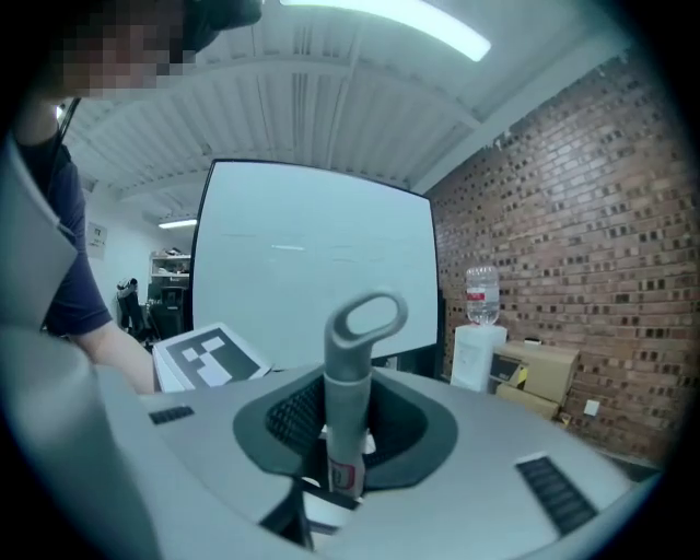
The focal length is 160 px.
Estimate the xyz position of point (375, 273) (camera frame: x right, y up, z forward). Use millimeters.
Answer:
(131, 11, 752)

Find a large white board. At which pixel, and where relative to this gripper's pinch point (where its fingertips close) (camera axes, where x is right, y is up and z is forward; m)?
(318, 264), offset (-0.110, 0.103, 0.560)

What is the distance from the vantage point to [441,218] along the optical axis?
1770 millimetres

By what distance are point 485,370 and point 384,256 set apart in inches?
42.56

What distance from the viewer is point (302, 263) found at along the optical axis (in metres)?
0.65

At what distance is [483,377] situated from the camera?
0.85m

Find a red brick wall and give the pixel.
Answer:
(569,220)

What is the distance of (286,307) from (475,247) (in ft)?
5.54

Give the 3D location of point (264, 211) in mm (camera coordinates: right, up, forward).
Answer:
(-340, 265, 607)

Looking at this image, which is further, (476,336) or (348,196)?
(476,336)

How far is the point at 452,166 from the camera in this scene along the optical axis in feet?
4.93

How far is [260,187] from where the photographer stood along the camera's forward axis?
606 millimetres

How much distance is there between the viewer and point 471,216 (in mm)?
1350

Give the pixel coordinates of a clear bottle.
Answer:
(481, 296)

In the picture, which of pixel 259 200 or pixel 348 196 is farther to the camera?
pixel 348 196

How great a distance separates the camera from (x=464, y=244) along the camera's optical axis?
1.47m

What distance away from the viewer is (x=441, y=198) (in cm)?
173.9

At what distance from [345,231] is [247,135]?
2043 millimetres

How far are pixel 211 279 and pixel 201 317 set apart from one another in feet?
0.50
